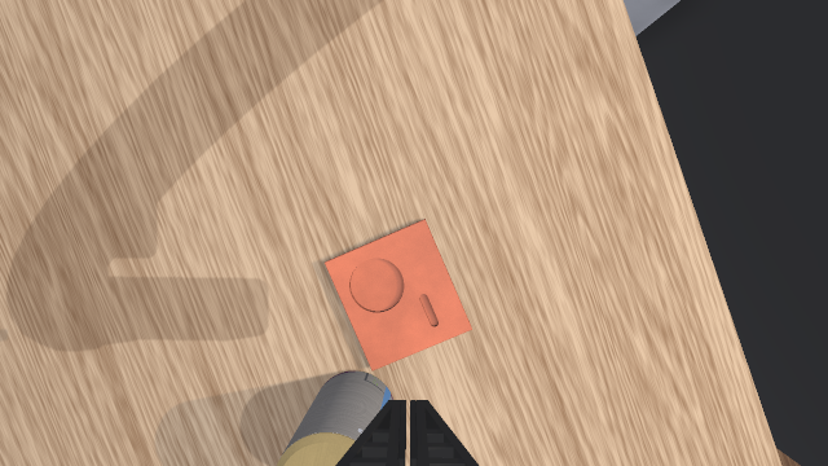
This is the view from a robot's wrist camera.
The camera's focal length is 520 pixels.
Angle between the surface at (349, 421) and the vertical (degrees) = 0°
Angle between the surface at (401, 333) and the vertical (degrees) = 90°
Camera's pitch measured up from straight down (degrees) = 4°
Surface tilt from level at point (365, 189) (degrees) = 0°
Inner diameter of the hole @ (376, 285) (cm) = 4cm
